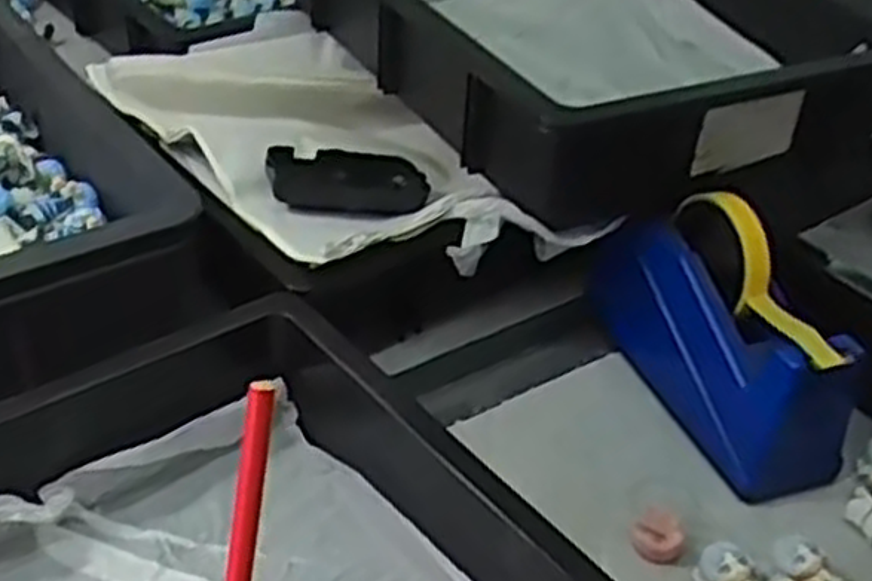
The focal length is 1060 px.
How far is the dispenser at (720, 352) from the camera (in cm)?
68.3
